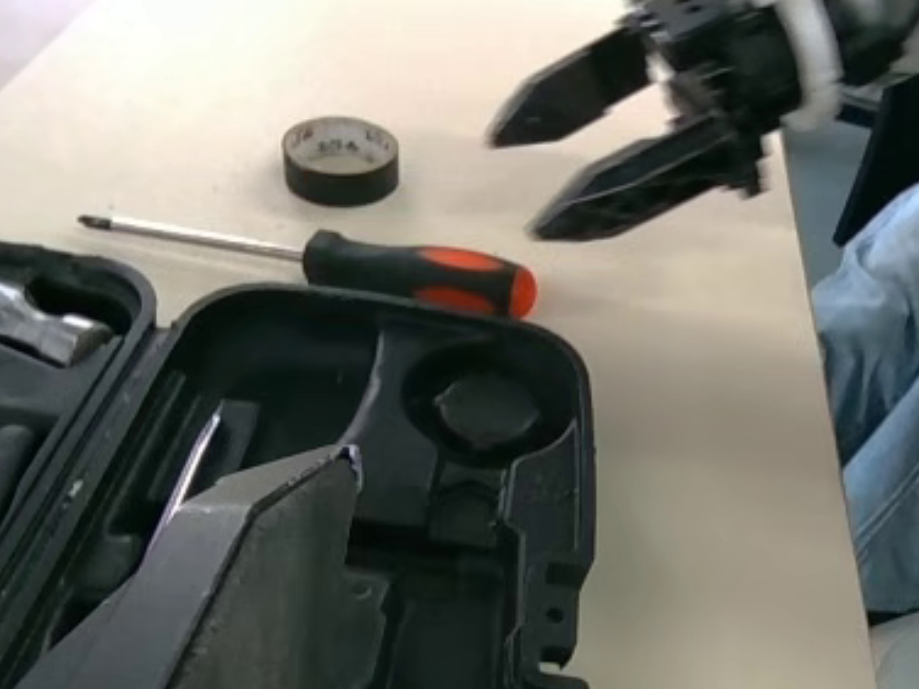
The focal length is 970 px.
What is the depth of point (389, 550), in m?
0.285
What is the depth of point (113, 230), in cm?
39.1
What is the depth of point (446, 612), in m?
0.273
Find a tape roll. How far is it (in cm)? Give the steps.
Pixel: (343, 160)
Opposite edges: (284, 162), (397, 162)
Size in pixels = 397 - 284 = 113 px
Real size ≈ 4.9 cm
Distance from the camera = focal length × real size / size in pixels = 970 × 4.9 / 113 = 42.1 cm
